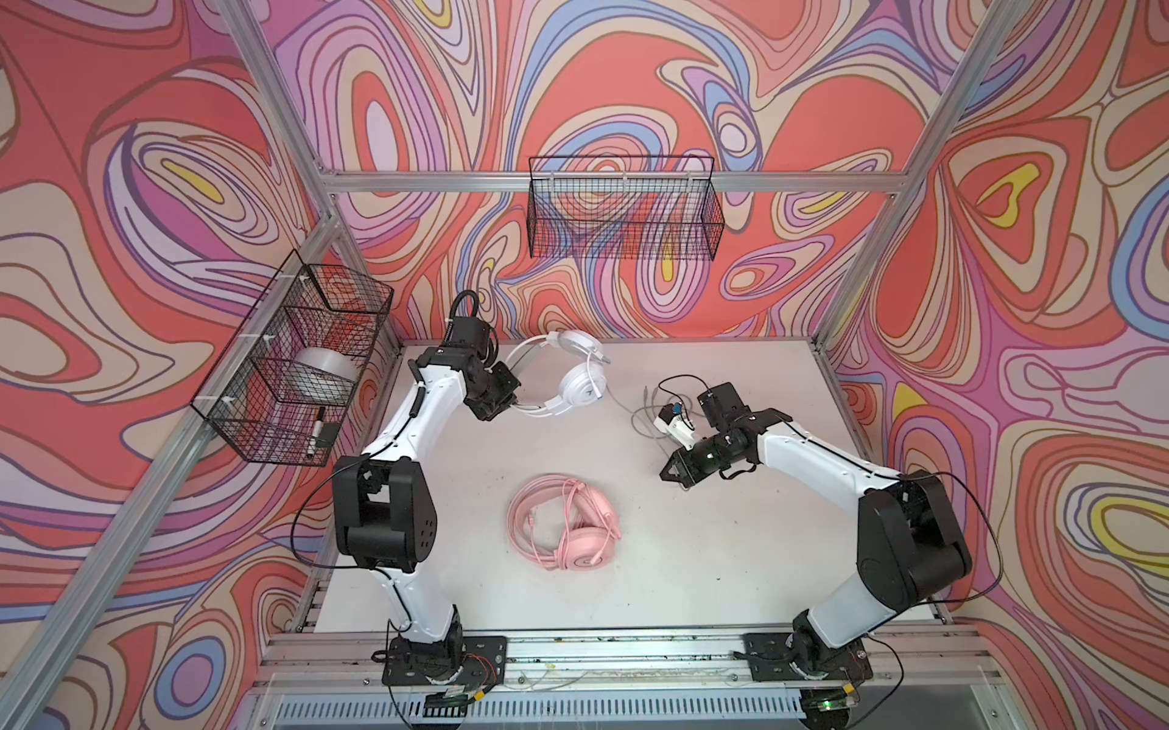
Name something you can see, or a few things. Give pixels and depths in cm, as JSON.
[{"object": "pink headphones", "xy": [589, 539], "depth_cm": 79.1}, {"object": "grey tape roll", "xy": [325, 375], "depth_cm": 70.7}]
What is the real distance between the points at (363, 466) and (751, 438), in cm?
51.4
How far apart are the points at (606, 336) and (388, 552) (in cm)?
90.0
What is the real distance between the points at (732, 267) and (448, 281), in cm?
72.2
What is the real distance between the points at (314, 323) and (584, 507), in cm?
58.1
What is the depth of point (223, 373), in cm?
66.5
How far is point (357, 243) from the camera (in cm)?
103.4
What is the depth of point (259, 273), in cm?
75.8
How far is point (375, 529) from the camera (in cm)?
48.8
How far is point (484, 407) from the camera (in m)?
0.818
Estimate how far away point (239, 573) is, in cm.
70.7
